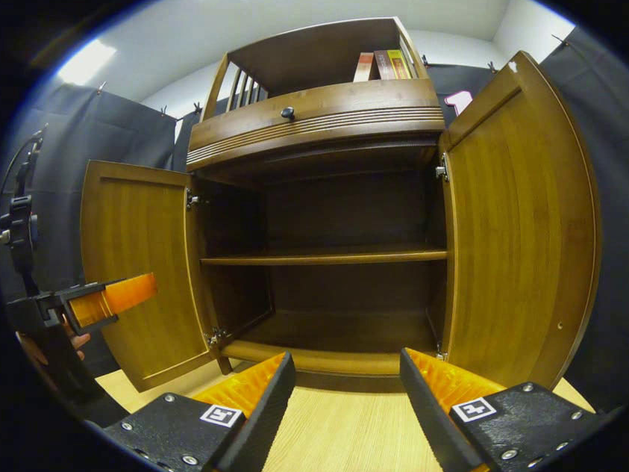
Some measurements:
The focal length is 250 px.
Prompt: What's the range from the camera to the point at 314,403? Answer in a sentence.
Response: The point at 314,403 appears at a camera distance of 42.5 cm.

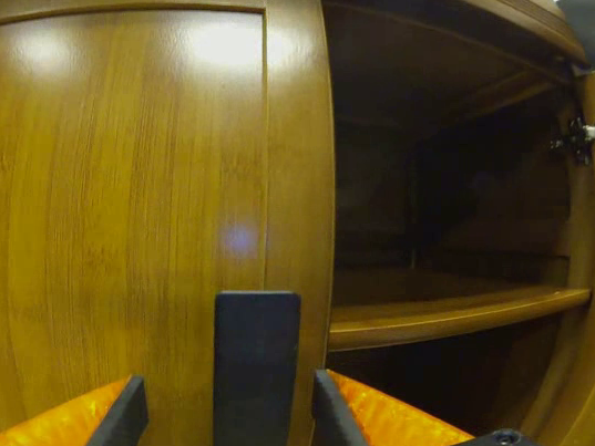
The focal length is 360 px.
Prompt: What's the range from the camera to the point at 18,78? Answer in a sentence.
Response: The point at 18,78 appears at a camera distance of 12.4 cm.

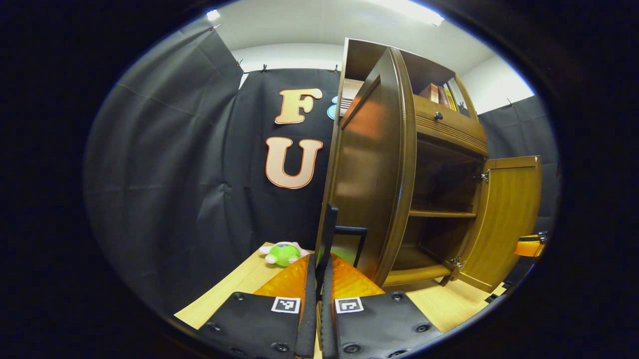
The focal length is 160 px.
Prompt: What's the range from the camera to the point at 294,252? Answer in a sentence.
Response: The point at 294,252 appears at a camera distance of 56.5 cm.

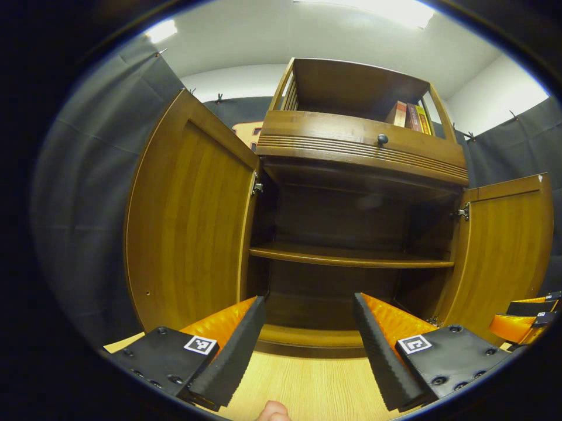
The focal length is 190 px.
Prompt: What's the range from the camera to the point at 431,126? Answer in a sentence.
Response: The point at 431,126 appears at a camera distance of 46.5 cm.

